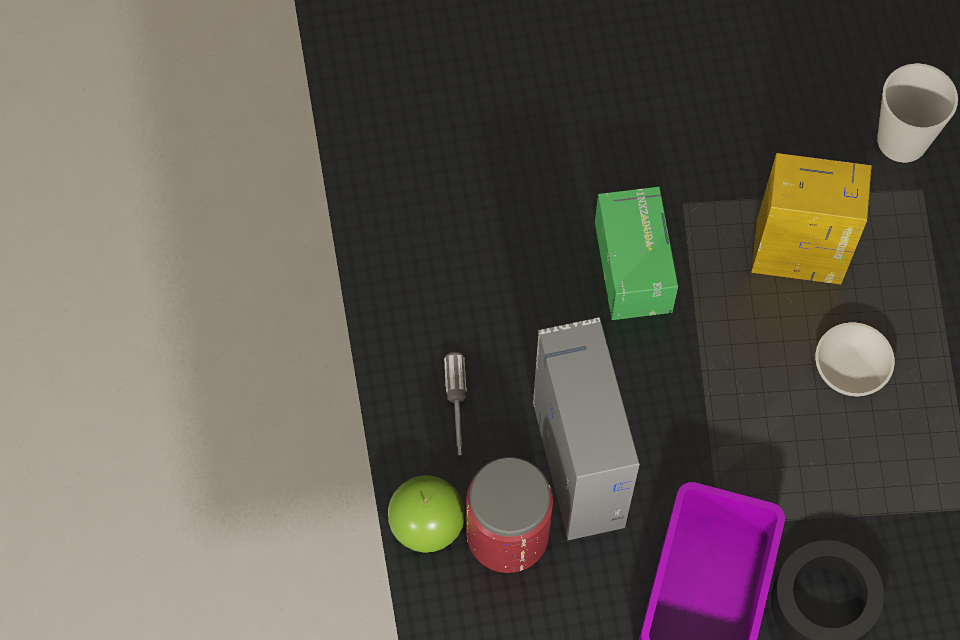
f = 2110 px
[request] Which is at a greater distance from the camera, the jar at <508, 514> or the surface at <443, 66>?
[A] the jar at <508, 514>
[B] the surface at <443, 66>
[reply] [B]
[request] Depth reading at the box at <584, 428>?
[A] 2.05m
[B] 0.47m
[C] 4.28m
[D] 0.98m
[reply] [A]
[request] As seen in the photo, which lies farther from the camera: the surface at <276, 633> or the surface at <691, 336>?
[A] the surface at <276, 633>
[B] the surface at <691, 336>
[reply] [A]
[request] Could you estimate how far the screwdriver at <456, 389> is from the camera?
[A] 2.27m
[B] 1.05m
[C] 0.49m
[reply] [A]
